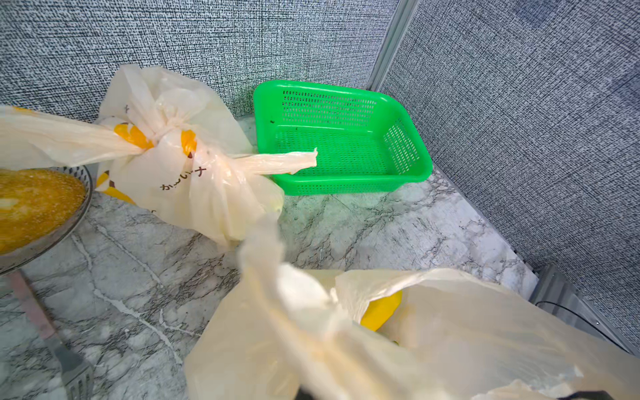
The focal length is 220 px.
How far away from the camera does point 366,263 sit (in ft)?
1.44

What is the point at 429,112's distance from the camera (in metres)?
0.67

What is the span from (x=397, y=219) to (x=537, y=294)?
1.189 feet

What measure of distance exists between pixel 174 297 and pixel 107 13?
406 mm

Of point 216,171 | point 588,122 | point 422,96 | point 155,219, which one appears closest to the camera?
point 216,171

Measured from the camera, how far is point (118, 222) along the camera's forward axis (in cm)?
35.0

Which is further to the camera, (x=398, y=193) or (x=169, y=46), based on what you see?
(x=398, y=193)

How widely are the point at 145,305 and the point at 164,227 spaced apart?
4.36 inches

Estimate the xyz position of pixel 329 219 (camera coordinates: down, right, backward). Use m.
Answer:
(0.029, 0.006, -0.462)

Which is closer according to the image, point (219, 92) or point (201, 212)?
point (201, 212)

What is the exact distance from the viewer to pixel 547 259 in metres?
0.58

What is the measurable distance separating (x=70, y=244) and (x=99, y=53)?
281mm

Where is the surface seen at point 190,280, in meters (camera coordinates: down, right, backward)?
(0.110, -0.208, -0.341)

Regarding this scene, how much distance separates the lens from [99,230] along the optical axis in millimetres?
337

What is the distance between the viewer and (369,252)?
17.77 inches

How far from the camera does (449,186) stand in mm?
620

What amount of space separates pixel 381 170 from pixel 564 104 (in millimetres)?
383

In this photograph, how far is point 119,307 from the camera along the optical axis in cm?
30.2

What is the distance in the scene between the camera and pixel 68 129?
0.18 metres

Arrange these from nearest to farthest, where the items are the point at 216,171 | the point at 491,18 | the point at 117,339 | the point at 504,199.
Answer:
the point at 216,171 < the point at 117,339 < the point at 491,18 < the point at 504,199

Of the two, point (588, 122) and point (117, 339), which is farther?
point (588, 122)

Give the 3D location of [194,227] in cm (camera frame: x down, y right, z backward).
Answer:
(2.6, -15.7, -26.4)

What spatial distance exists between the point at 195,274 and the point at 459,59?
0.74 metres
